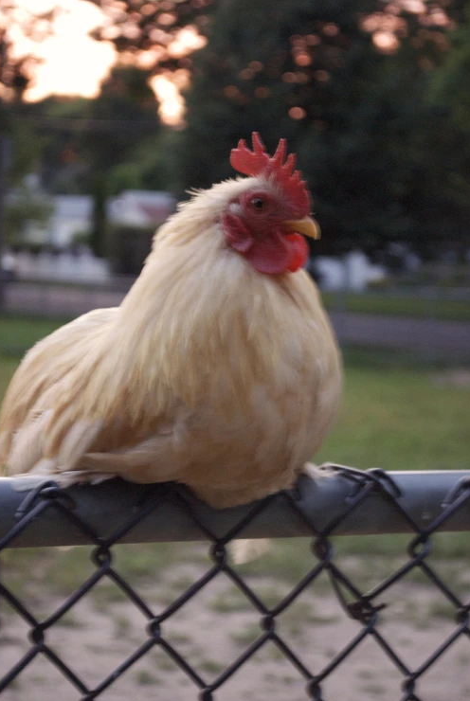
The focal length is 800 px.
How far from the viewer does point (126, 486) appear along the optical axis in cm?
139

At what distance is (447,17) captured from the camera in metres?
9.90

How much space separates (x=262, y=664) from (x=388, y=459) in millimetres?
4016

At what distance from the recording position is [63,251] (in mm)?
36877

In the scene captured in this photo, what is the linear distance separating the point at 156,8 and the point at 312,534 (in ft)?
15.0

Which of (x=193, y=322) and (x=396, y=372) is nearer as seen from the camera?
(x=193, y=322)

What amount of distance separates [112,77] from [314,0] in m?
6.99

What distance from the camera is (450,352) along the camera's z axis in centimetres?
1527

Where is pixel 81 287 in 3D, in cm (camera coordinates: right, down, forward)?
(-321, -131, 1675)

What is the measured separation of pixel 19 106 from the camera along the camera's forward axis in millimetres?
7114

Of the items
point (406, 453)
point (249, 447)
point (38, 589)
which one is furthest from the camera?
point (406, 453)

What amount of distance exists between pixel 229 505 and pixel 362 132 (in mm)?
13012

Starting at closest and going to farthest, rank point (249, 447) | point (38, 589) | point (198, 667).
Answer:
1. point (249, 447)
2. point (198, 667)
3. point (38, 589)

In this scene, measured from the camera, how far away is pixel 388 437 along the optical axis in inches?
343

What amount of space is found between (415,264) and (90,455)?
74.5ft

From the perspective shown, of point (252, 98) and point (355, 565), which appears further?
point (252, 98)

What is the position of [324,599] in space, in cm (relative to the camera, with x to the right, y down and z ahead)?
(53, 149, 478)

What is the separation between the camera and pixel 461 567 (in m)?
5.18

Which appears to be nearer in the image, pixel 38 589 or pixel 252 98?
pixel 38 589

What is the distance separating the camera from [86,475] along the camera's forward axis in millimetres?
1467

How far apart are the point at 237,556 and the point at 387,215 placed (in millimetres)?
13451

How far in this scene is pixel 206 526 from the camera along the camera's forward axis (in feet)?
4.30

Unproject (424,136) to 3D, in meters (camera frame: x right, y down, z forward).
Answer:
(3.36, -3.80, 14.28)
